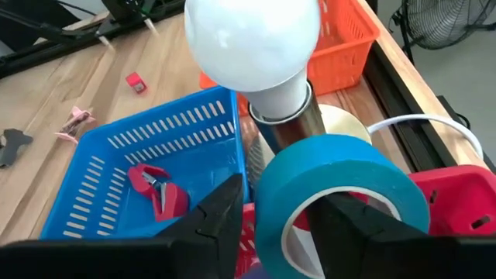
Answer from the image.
Prompt: If the blue roll at (340, 187) were pulled directly toward the lamp bulb at (252, 39), would it move to the right or left in the image? Format: JSON
Response: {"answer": "left"}

Prompt: If you stood in front of the camera facing into its lens, which hand would be on the side of the red basket at (457, 205): right or left? Format: JSON
Response: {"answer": "left"}

